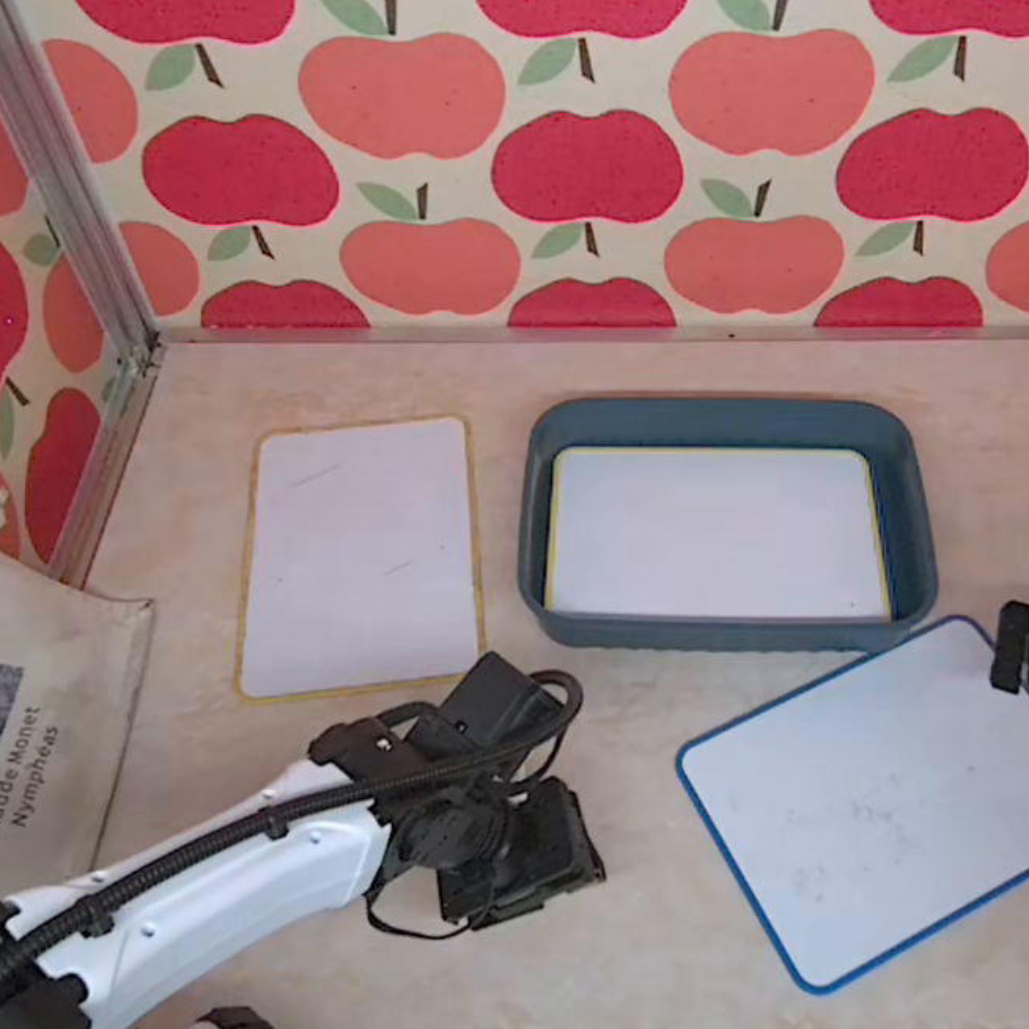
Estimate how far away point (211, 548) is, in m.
1.065
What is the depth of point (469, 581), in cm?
103.7
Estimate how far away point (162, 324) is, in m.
1.276
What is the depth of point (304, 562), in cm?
105.5
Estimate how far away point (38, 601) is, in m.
0.961
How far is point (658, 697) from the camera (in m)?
0.970
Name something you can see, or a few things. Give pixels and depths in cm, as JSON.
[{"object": "dark teal storage box", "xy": [689, 526], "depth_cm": 105.1}]
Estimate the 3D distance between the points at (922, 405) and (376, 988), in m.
0.735
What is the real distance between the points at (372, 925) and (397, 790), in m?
0.148
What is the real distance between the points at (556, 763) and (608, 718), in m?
0.236
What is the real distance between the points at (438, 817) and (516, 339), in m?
0.720
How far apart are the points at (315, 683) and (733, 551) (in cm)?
38.2
